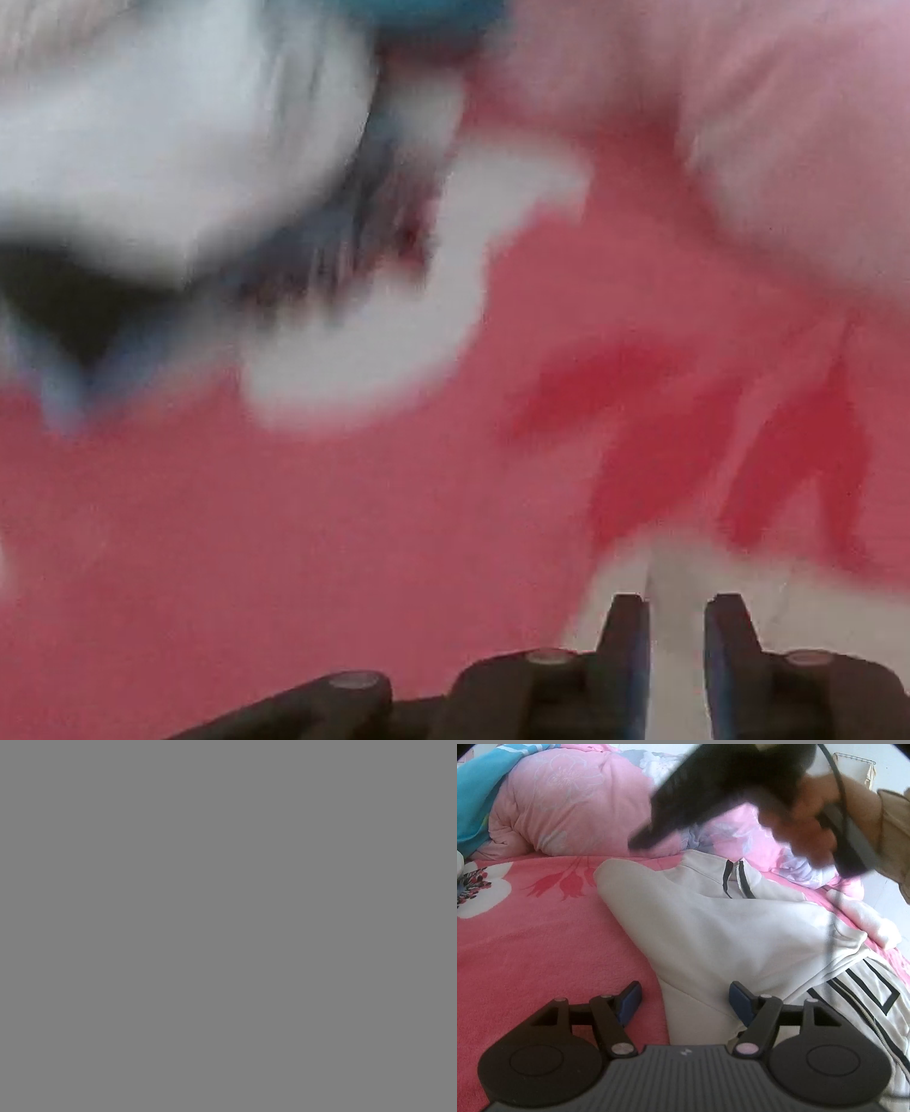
Tell me how far into the scene pixel (75,670) sits, measured from the camera. Roughly 0.291m.
Which is more close to camera, pixel (802,128) or pixel (630,183)? Pixel (802,128).
Between pixel (488,313) and pixel (791,74), which is further from where the shot was taken? Pixel (488,313).
Length of the straight line joining pixel (488,313) and pixel (588,280)? Roughly 0.041m.
Is pixel (775,334) farther from the camera than pixel (588,280)? No.
